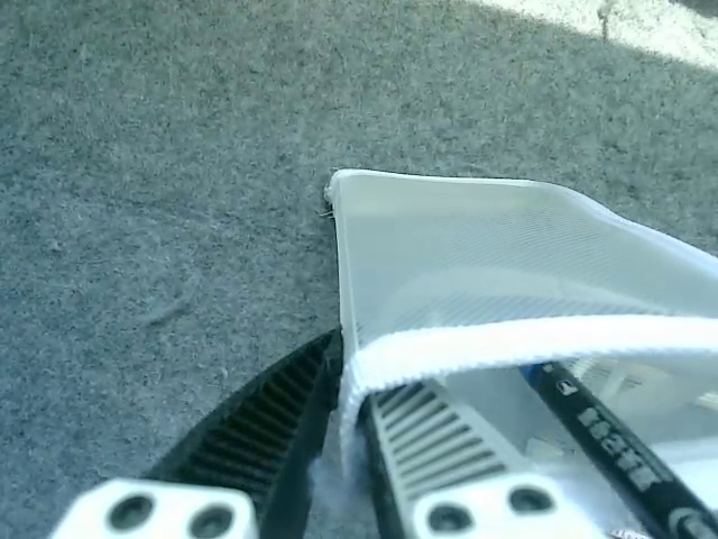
Prompt: Camera-to-point 631,118 range, in centimetres? Return JSON.
Response: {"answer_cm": 30.0}

Prompt: How much further from the lens than point 396,341 is point 590,115, in centimetres? Return JSON.
Response: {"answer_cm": 18.7}

Prompt: Estimate how far from the lens point 107,84 is. Give it in centimetres. Return JSON.
Response: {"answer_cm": 29.5}

